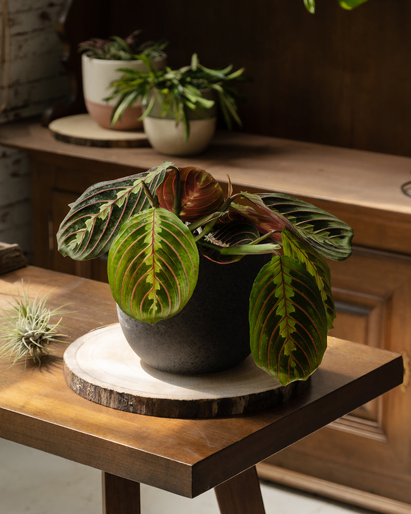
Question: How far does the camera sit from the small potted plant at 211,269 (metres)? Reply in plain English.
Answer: From the viewpoint of this photo, the small potted plant at 211,269 is 1.213 m away.

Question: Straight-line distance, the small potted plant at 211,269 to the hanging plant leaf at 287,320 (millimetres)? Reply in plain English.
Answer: A straight line from the small potted plant at 211,269 to the hanging plant leaf at 287,320 would be 97 mm long.

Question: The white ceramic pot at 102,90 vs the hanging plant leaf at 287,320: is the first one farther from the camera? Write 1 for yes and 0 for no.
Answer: 1

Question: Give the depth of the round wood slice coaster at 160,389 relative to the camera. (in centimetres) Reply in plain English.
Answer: In camera coordinates, the round wood slice coaster at 160,389 has a depth of 121.8 cm.

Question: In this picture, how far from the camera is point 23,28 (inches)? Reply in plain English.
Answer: Point 23,28 is at a depth of 93.9 in.

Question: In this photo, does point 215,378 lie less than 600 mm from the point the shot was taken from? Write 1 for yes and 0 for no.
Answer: 0

